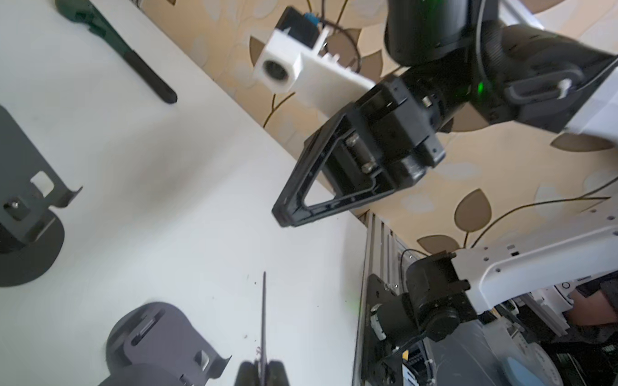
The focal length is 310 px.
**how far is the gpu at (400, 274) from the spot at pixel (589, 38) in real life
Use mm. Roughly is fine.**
No gpu in view, so I can't say.

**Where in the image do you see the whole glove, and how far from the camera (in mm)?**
The camera can't see the whole glove from here.

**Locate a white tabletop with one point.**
(180, 144)

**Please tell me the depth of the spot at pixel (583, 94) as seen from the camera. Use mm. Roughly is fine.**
257 millimetres.

